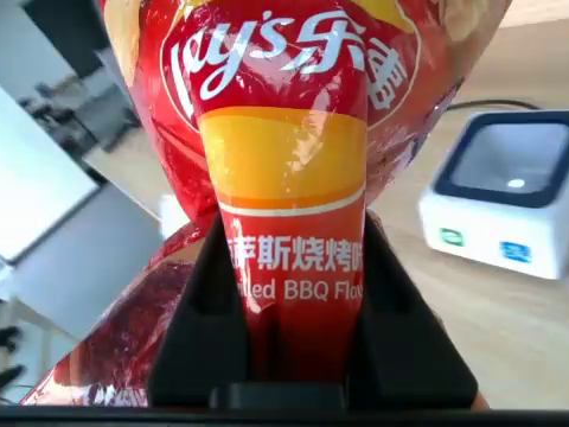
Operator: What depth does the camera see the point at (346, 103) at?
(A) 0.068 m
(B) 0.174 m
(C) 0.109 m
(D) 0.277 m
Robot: A
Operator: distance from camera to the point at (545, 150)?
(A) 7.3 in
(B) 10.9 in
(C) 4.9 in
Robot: B
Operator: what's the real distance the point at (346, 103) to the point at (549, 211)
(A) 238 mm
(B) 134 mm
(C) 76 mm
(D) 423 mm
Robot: A
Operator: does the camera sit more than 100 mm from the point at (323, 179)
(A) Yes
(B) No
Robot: B
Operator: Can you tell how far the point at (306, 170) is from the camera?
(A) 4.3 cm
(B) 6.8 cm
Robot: B
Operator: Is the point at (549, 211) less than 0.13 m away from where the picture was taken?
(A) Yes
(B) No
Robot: B
